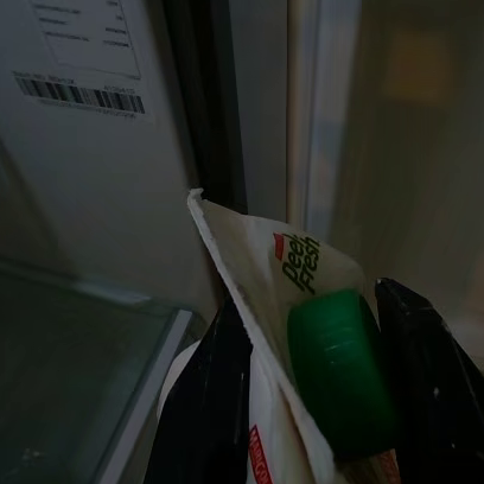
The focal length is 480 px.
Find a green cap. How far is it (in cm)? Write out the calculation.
Position in the image: (339, 363)
Edge pixels: (320, 296), (364, 457)
Apparent size = √((364 - 320)² + (457 - 296)²) = 167 px
Real size ≈ 2.8 cm
Depth = focal length · real size / apparent size = 480 · 2.8 / 167 = 8.0 cm
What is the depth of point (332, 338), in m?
0.079
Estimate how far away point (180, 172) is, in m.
0.324
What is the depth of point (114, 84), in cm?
27.7
